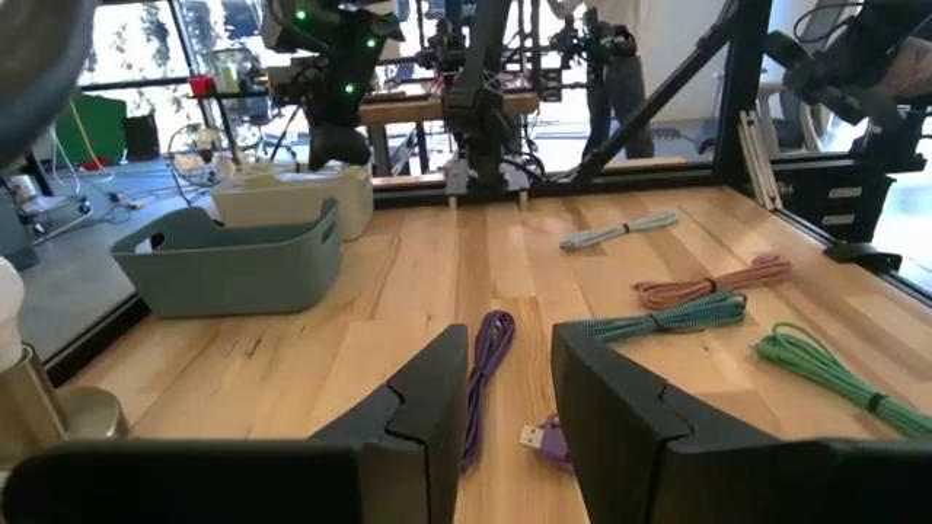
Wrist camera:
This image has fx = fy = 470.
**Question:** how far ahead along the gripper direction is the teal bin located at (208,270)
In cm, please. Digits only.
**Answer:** 31.0

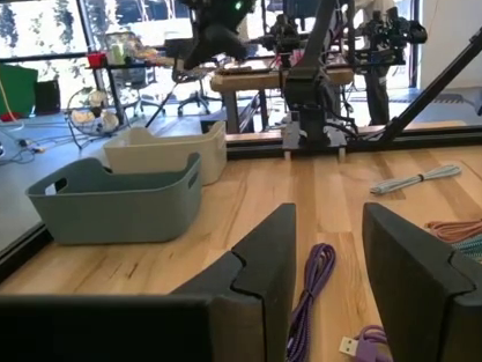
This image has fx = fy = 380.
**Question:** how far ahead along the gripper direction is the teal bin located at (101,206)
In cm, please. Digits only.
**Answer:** 30.5

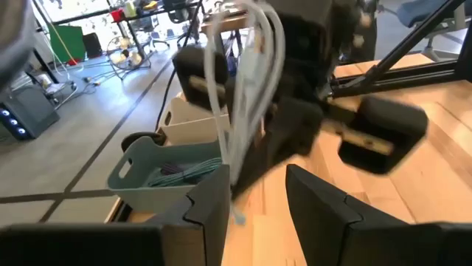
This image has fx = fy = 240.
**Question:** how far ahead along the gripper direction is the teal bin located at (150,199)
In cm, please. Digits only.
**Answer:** 23.2

